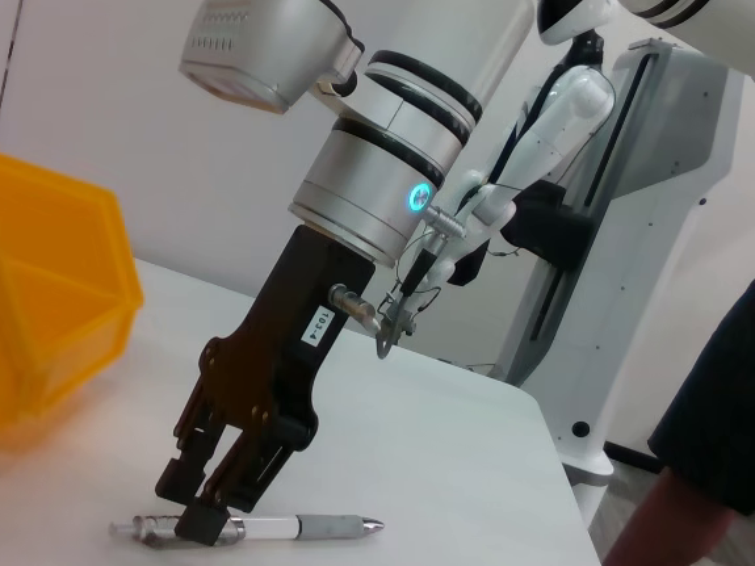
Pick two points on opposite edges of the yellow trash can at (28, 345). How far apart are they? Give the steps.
Real span ≈ 16.8 cm
Opposite edges: (28, 164), (28, 444)
Apparent span = 444 − 164 = 280 px
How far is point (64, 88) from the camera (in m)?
0.806
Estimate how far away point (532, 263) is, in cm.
247.8
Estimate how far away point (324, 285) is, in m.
0.336
